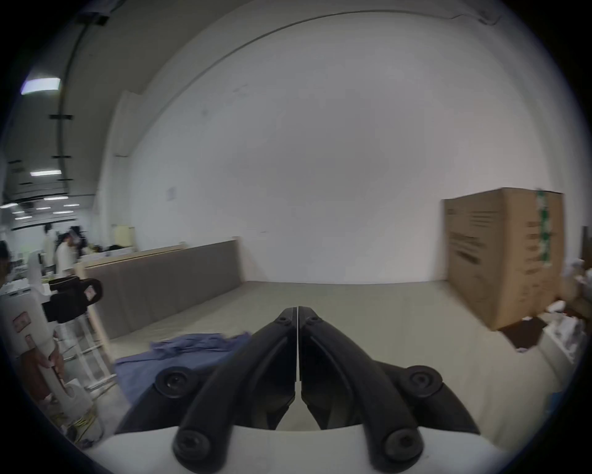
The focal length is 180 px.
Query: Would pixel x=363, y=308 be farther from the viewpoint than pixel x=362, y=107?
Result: No
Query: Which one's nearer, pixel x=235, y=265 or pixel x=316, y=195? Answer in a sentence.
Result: That's pixel x=316, y=195.
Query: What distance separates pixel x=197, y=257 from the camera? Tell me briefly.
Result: Roughly 100.8 centimetres.
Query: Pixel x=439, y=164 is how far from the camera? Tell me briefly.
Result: About 78.0 centimetres.
